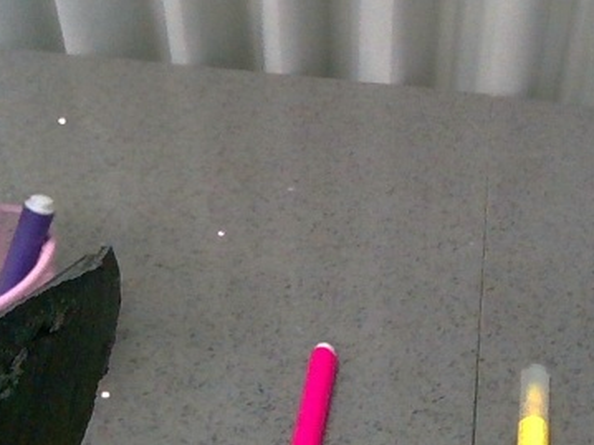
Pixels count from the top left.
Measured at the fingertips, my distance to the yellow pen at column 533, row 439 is 276 mm.
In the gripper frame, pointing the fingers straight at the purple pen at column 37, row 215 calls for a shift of 154 mm left and 126 mm down.
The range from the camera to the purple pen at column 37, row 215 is 324 mm.
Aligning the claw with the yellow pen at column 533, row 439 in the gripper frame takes 92 mm right and 225 mm down.
